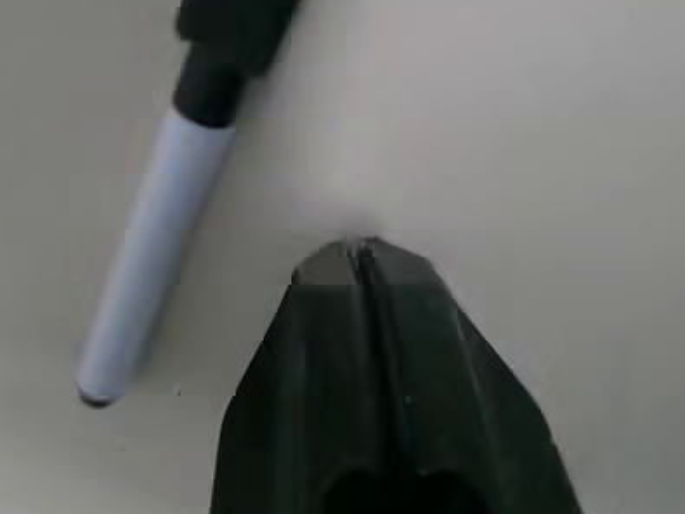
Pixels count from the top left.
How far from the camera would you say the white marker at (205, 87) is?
7.8 cm
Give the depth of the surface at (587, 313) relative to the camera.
10.0 cm
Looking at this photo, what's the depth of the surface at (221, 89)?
7.9 cm
